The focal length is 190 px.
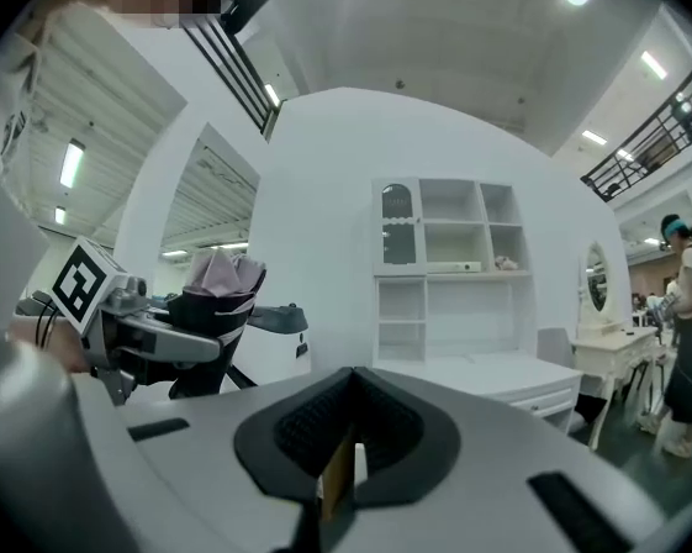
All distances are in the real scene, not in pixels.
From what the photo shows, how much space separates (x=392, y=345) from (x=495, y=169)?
1554 mm

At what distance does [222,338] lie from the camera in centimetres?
45.9

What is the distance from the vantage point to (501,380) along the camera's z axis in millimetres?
584

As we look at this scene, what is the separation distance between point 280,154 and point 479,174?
1750 millimetres

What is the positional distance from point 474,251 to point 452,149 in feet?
2.897

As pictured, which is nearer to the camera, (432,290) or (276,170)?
(432,290)

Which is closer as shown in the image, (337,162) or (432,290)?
(432,290)

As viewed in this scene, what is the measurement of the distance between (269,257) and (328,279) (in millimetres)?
533

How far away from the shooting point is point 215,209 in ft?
7.969

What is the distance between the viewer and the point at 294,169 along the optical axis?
1.501 meters

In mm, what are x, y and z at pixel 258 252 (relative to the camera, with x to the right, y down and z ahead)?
(-717, -198, 1448)

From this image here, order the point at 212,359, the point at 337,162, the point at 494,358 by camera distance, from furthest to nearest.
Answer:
the point at 337,162 → the point at 494,358 → the point at 212,359

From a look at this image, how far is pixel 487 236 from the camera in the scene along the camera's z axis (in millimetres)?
885

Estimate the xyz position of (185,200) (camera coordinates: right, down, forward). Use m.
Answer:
(-2.297, -1.091, 2.103)

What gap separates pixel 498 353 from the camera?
3.073ft

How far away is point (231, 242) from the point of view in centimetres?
306.0

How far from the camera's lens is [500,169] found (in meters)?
1.099

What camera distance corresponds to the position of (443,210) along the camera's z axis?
3.845 feet

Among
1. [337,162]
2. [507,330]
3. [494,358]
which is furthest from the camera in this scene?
[337,162]

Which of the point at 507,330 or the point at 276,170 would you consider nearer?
the point at 507,330

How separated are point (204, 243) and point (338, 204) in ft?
11.453

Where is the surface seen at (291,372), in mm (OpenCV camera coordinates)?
(-248, 432, 772)

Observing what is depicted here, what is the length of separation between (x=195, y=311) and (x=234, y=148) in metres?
1.493
